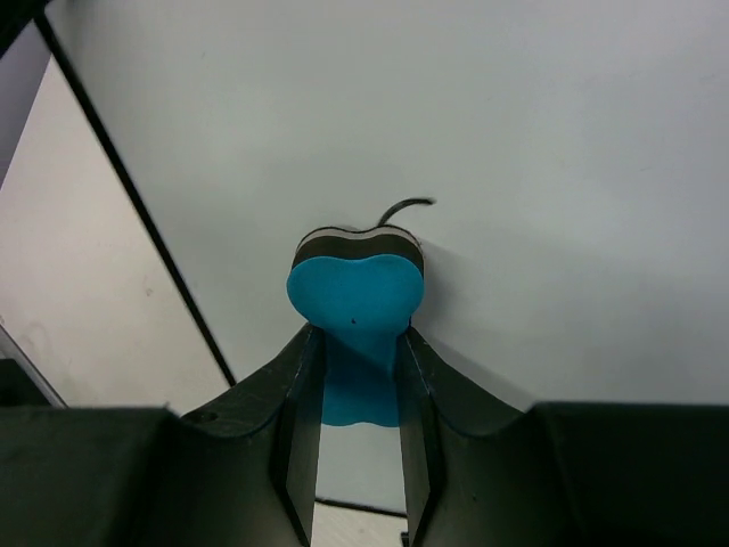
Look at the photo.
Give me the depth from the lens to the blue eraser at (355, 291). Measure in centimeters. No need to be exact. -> 13 cm.
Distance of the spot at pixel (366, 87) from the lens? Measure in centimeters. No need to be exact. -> 13 cm.
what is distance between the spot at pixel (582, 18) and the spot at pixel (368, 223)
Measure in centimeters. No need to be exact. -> 8 cm.
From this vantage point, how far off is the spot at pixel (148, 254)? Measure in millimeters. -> 374 mm.
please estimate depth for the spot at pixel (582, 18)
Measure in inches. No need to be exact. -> 4 in.
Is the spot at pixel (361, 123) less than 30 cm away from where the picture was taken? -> Yes.
